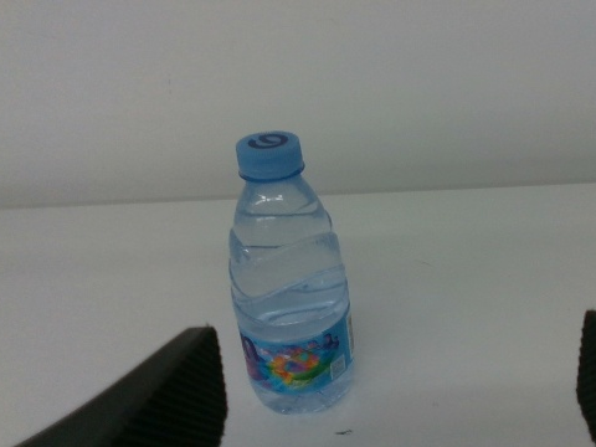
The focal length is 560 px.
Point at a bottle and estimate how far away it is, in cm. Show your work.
Location: (291, 304)
Opposite edges: (270, 132), (305, 411)
Size in the image = √((305 − 270)² + (411 − 132)²) = 281 px
Physical size ≈ 16.0 cm
Distance = focal length × physical size ÷ size in the image = 560 × 16.0 ÷ 281 = 31.9 cm
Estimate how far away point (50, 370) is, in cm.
37.1
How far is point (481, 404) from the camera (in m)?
0.333
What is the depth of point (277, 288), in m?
0.289
